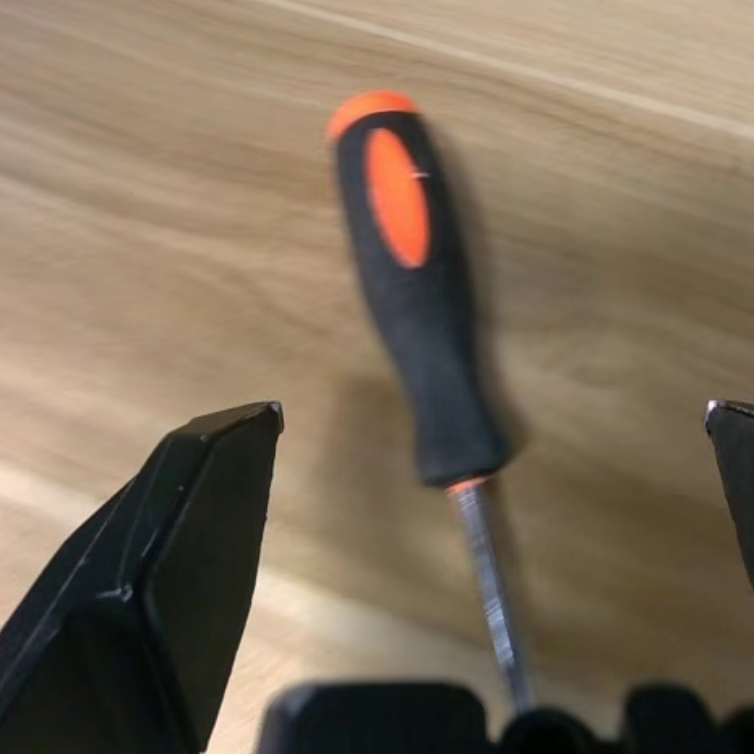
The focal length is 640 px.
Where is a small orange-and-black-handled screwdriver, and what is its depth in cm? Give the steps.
Position in the image: (409, 294)
Edge pixels: (375, 95), (501, 670)
Size in pixels = √((501 − 375)² + (670 − 95)²) = 589 px
Actual size ≈ 12.1 cm
Depth = focal length × actual size ÷ size in pixels = 640 × 12.1 ÷ 589 = 13.1 cm
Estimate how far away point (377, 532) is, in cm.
12.5
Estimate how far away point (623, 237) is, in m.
0.152
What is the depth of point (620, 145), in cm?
16.2
